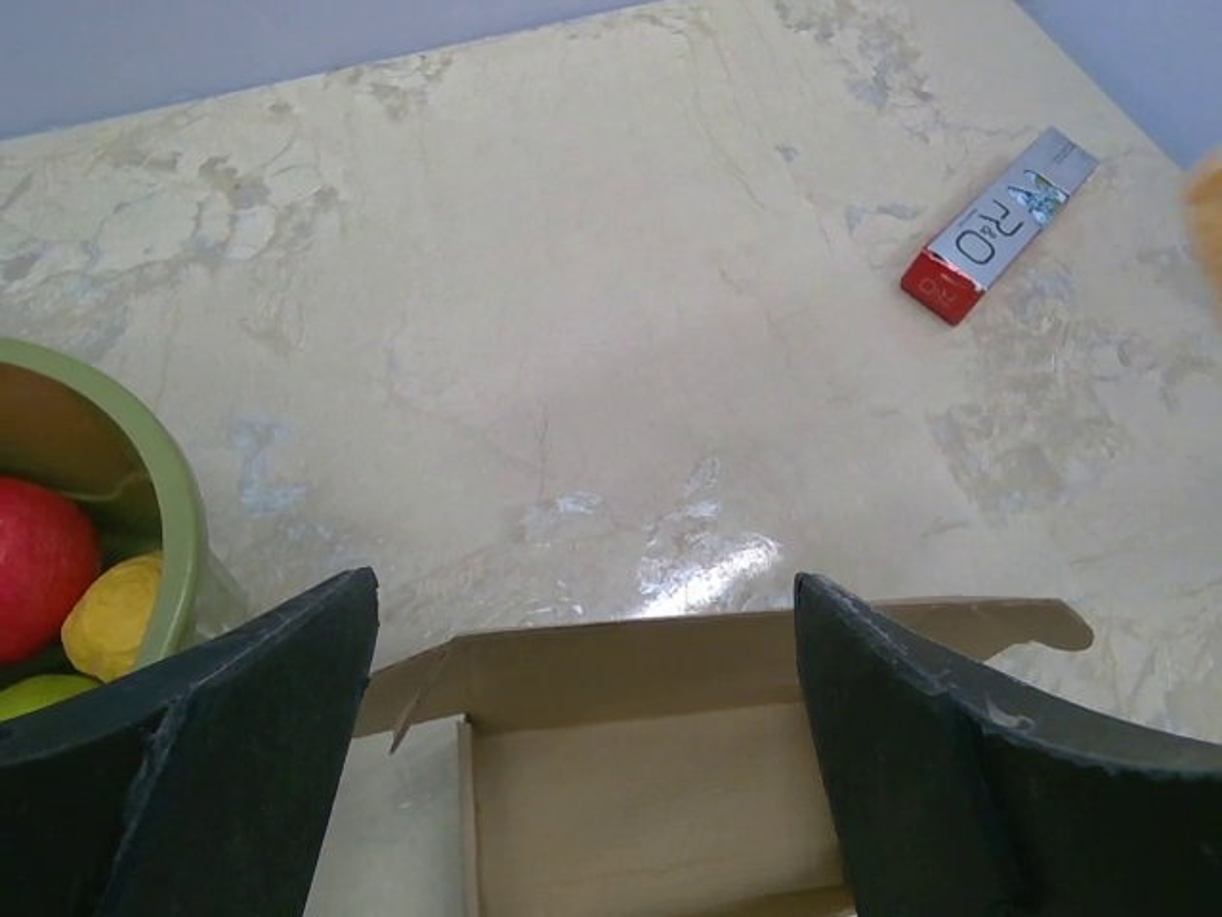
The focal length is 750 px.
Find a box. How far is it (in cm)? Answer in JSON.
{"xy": [638, 763], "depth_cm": 35.8}
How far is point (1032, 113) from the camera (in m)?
0.623
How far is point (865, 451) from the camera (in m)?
0.453
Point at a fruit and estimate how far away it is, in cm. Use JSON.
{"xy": [48, 539], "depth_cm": 27.1}
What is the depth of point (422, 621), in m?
0.367
